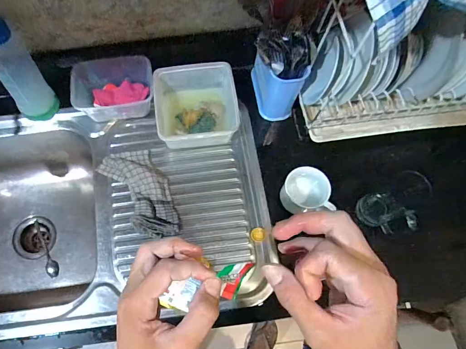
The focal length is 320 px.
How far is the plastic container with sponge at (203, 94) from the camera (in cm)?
70.2
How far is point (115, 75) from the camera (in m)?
0.688
